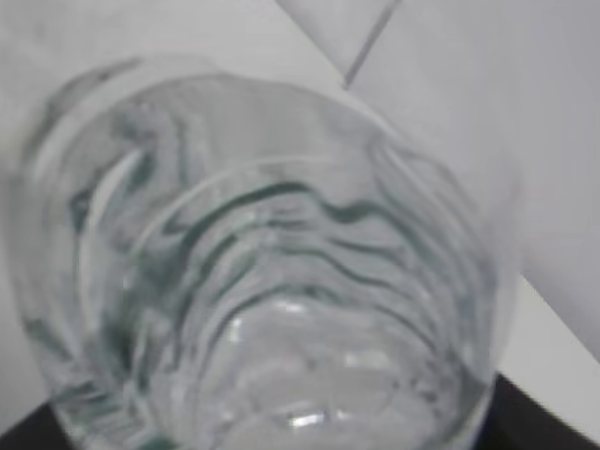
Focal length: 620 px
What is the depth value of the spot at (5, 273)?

23.8 centimetres

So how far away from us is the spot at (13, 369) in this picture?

21.4 centimetres

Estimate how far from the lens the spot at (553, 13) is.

33.7 centimetres

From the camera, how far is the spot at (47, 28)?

35.0 centimetres

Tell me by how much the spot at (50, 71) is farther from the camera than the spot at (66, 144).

4.5 centimetres

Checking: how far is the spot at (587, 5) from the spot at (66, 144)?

26.8 centimetres

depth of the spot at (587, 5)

32.5 centimetres

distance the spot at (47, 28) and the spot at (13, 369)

21.5 centimetres

